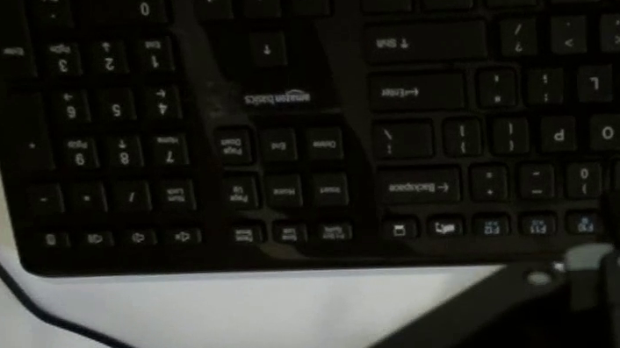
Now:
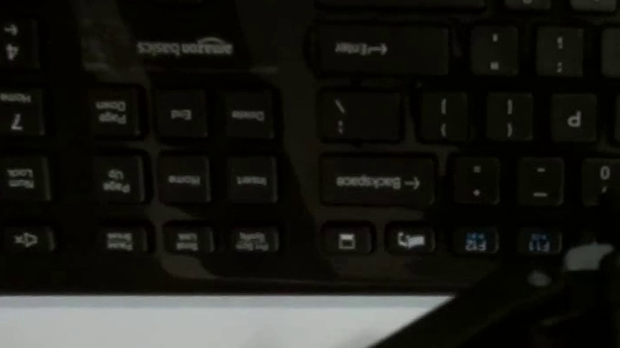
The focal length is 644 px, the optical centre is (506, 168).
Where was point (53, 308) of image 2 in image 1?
[198, 281]
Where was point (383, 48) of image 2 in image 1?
[415, 91]
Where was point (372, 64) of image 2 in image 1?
[408, 103]
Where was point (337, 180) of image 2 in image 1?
[389, 187]
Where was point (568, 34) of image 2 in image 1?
[551, 72]
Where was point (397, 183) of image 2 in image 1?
[432, 187]
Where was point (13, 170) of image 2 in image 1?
[170, 189]
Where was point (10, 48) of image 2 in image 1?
[162, 106]
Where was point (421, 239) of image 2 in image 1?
[452, 227]
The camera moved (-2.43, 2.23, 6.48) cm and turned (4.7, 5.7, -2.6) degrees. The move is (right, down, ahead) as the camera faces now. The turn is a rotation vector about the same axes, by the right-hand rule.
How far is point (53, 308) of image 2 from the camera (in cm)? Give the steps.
In image 1: (198, 281)
Lens distortion: small
With the camera's turn undone = (198, 281) rotated by (-4.7, -5.7, 2.6) degrees = (102, 328)
Parallax in x = 102 - 53 = 49 px
Pixels from centre = 102 - 506 = -404 px
Depth = (focal length * move right - pixels from centre * move ahead) / parallax = (644 * (-2.43) - (-404) * 6.48) / 49 = (-1564.92 - (-2617.92)) / 49 = 1053 / 49 = 21.5 cm
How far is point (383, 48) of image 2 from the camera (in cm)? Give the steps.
In image 1: (415, 91)
Lens distortion: small
With the camera's turn undone = (415, 91) rotated by (-4.7, -5.7, 2.6) degrees = (352, 138)
Parallax in y = 138 - 48 = 90 px
Pixels from centre = 138 - 168 = -30 px
Depth = (focal length * move down - pixels from centre * move ahead) / parallax = (644 * 2.23 - (-30) * 6.48) / 90 = (1436.12 - (-194.4)) / 90 = 1630.52 / 90 = 18.1 cm
